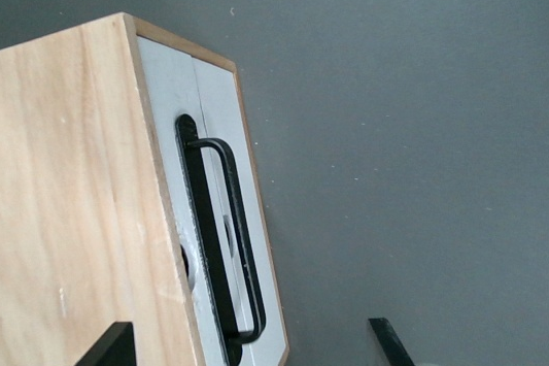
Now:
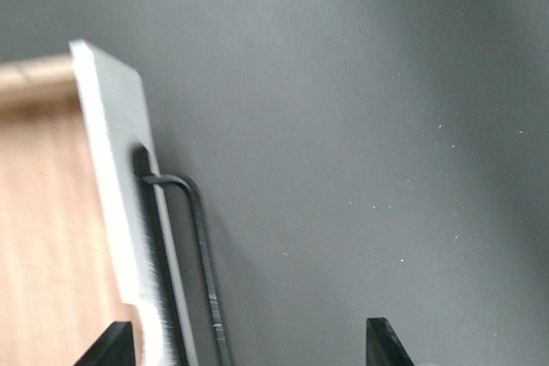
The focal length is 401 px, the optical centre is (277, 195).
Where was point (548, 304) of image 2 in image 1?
out of view
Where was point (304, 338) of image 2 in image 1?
[499, 296]
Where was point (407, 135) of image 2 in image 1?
out of view
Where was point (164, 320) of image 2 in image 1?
moved
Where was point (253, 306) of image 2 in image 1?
[450, 260]
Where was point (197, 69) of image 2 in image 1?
[420, 27]
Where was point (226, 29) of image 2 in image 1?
out of view
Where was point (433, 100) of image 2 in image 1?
out of view
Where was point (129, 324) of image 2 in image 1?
on the gripper
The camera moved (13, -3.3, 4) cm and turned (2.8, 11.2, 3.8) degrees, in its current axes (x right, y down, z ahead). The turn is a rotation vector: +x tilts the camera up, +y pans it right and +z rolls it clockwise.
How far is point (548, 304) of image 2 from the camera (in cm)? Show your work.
Match in image 1: out of view, so can't triangulate
Depth by eye ≈ 40.1 cm
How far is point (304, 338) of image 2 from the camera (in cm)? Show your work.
Match in image 1: (499, 296)
Lens distortion: small
Corrected for the turn = (499, 296) rotated by (-2.8, -11.2, -3.8) degrees = (414, 296)
Shift in x = 414 - 304 = 110 px
Pixels from centre = 414 - 277 = 137 px
Depth = (focal length × move right - pixels from centre × move ahead) / shift = (401 × 13 - 137 × 4) / 110 = (5213 - 548) / 110 = 4665 / 110 = 42.4 cm
